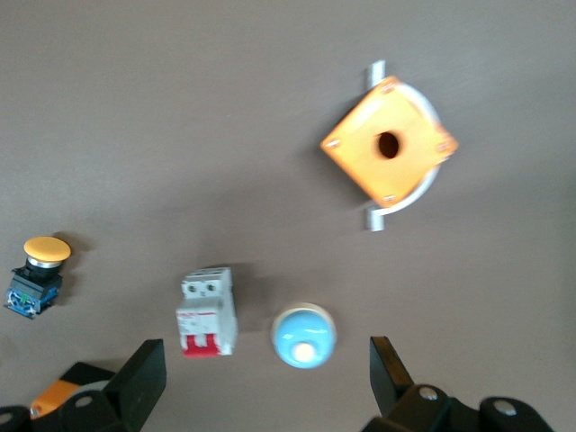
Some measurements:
Input: How much do the fingers need to go left or right to get in line with the circuit breaker at (207, 311)? In millimeters, please. Positive means left.
Output: 60
Input: What's the camera's distance to the circuit breaker at (207, 311)? In millimeters, please.
Output: 303
